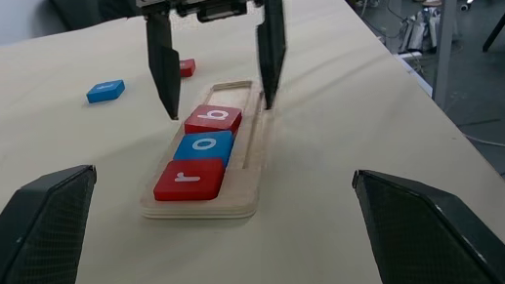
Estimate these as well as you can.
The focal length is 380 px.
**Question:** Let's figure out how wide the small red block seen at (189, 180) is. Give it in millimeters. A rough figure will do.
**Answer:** 34

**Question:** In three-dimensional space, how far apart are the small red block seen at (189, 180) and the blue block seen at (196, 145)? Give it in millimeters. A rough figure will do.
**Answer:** 34

